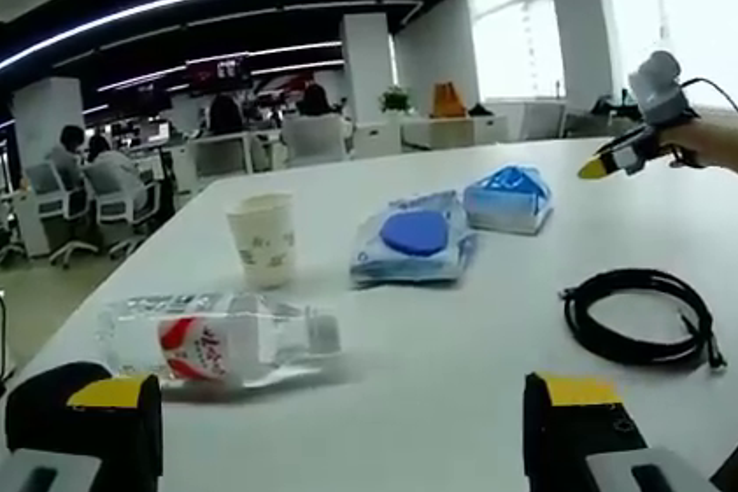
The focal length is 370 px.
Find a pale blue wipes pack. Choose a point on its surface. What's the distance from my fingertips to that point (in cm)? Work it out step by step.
Where the fingertips would meet: at (346, 347), depth ≈ 12.4 cm
Pale blue wipes pack: at (421, 238), depth ≈ 40.7 cm
Ahead = object depth − fingertip depth = 40.7 − 12.4 = 28.3 cm
Right of the fingertips ≈ 7.8 cm
Down from the fingertips ≈ -1.2 cm
Straight-line distance = √(ahead² + right² + down²) = √(28.3² + 7.8² + (-1.2)²) = 29.4 cm
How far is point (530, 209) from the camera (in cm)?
43.0
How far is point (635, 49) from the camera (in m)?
2.020
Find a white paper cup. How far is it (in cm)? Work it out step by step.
Pixel: (262, 226)
Opposite edges: (235, 243), (293, 239)
Span in the image = √((293 − 235)² + (243 − 239)²) = 58 px
Physical span ≈ 5.7 cm
Depth = focal length × physical span ÷ span in the image = 370 × 5.7 ÷ 58 = 36.4 cm
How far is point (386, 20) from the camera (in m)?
5.236
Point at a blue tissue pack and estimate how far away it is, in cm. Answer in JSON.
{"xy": [510, 200], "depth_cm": 44.3}
